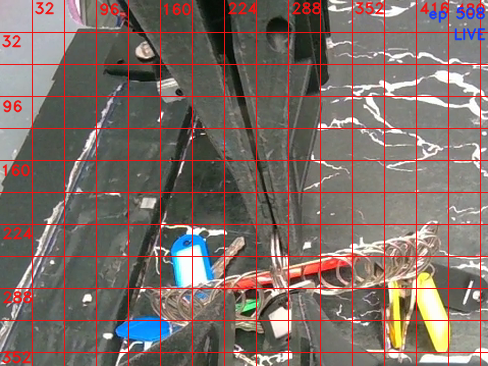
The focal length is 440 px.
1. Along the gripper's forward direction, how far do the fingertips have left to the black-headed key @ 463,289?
about 6 centimeters
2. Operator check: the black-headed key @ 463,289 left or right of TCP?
right
